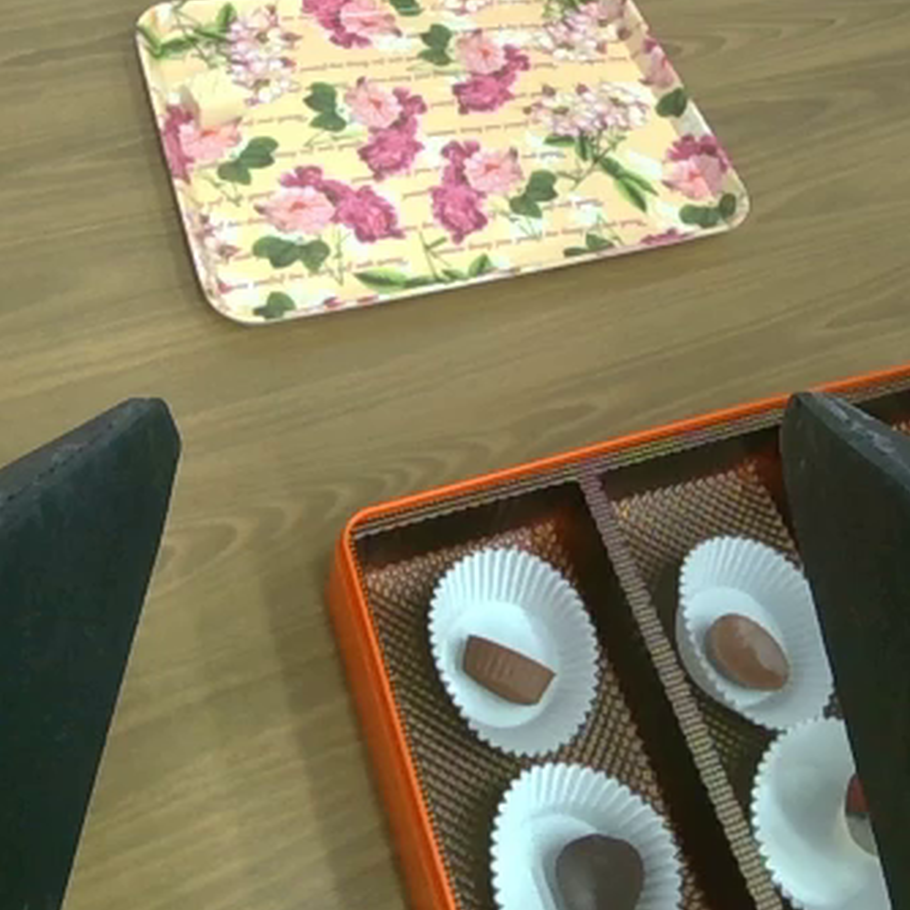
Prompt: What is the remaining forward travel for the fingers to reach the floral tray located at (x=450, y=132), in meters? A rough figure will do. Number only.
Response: 0.36

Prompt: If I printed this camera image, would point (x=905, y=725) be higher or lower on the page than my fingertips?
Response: lower

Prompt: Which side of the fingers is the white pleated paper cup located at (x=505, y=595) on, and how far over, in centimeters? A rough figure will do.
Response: right by 1

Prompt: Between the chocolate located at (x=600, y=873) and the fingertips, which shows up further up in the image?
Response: the fingertips

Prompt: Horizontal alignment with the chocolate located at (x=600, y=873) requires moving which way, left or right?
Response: right

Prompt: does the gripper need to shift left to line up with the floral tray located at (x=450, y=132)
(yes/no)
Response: yes

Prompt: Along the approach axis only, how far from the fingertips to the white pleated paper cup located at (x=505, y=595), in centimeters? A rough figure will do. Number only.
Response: 10

